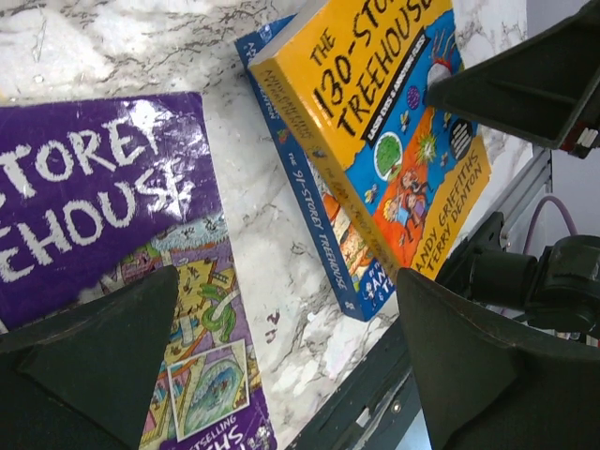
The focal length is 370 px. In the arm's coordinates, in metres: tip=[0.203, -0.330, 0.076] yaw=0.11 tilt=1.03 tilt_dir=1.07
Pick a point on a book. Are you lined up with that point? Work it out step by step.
Book: pixel (361, 285)
Spot straight below the gripper: (236, 264)
Error right in the image: about 0.102 m
Error up in the image: about -0.028 m
Image right, in the arm's axes = (cos(yaw), sin(yaw)) = (cos(0.11), sin(0.11)) = (0.994, 0.110)
Image up, in the arm's axes = (-sin(yaw), cos(yaw)) = (-0.110, 0.994)
Move = error right * image right + error up * image up = 0.102 * (0.994, 0.110) + (-0.028) * (-0.110, 0.994) = (0.104, -0.017) m
New position = tip + move = (0.203, -0.330) + (0.104, -0.017) = (0.307, -0.347) m
Distance to move = sqrt(0.104^2 + (-0.017)^2) = 0.105 m
Lined up (within 0.02 m)? 0.105 >= 0.02, so no
